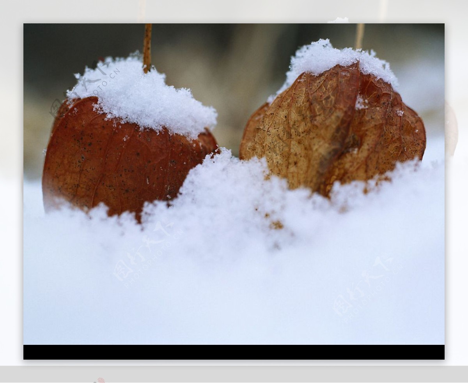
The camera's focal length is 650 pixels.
The dried physalis husk seen at (x=334, y=130) sits 154 millimeters from the camera.
The depth of the surface at (x=102, y=218) is 171 millimeters.
The dried physalis husk seen at (x=334, y=130) lies at a distance from the surface at (x=233, y=233) of about 43 millimeters.
The surface at (x=233, y=233) has a depth from the camera of 178 millimeters.
